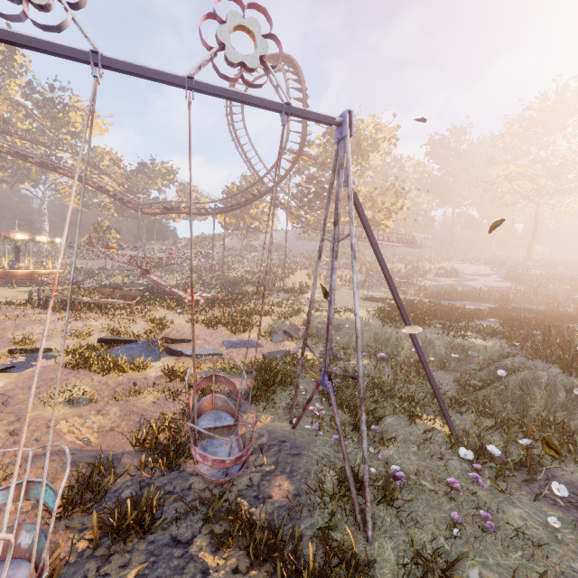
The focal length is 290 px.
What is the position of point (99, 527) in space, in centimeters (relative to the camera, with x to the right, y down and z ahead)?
(-261, 330, 399)

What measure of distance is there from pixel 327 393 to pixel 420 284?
107ft

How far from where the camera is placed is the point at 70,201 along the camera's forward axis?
10.3 ft

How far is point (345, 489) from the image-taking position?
4781mm

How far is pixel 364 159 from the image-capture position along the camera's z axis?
34.5 m

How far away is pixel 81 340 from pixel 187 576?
11.5m

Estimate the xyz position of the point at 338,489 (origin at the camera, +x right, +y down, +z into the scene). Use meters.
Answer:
(0.82, 3.35, 4.81)

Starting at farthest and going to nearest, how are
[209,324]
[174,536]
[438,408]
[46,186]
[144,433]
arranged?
[46,186] > [209,324] > [438,408] > [144,433] > [174,536]

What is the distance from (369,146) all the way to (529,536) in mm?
34966

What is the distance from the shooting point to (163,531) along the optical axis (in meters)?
4.13

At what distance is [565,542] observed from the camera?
4105 millimetres

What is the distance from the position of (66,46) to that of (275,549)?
22.3 ft

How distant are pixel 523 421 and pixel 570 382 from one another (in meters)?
1.96

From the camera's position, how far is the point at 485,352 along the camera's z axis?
1109 cm

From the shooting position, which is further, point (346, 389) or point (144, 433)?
point (346, 389)

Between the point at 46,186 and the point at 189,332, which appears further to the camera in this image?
the point at 46,186

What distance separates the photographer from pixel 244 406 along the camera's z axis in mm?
7422

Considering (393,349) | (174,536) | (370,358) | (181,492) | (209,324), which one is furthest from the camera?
(209,324)

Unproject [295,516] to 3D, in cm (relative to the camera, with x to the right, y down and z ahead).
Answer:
(10, 350, 445)

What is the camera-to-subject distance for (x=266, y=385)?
28.5 ft

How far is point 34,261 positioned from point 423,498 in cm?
5750

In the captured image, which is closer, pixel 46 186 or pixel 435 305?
pixel 435 305

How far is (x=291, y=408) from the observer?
721cm
